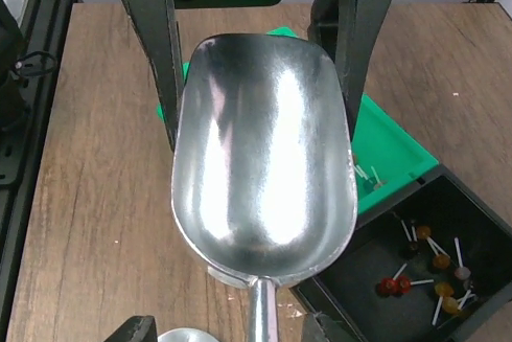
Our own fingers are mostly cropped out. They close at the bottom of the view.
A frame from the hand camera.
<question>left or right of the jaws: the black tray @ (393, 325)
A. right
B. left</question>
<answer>A</answer>
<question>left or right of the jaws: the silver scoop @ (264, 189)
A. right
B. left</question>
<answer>A</answer>
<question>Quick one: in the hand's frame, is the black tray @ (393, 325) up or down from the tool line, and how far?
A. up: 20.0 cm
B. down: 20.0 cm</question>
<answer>B</answer>
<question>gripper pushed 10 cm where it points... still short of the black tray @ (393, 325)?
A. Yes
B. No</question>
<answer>A</answer>
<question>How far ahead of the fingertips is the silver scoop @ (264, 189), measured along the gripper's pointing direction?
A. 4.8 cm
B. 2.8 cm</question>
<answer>A</answer>
